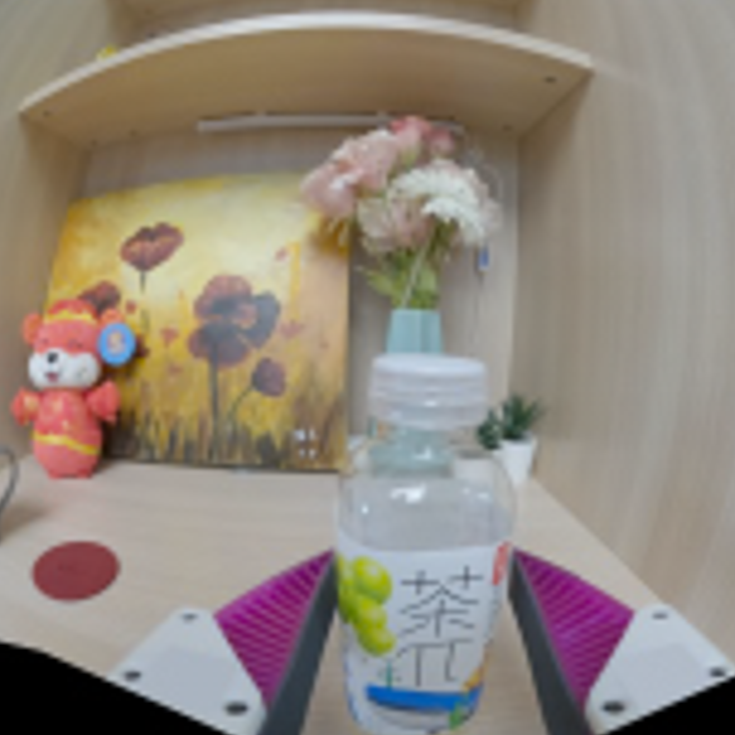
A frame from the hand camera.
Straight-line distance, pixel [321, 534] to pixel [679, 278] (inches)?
14.7 in
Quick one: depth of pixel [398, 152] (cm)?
40.5 cm
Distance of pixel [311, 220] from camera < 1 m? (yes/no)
yes
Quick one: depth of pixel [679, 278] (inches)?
9.6 in
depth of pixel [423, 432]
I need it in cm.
12.9 cm
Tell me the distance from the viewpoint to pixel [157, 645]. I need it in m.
0.079 m
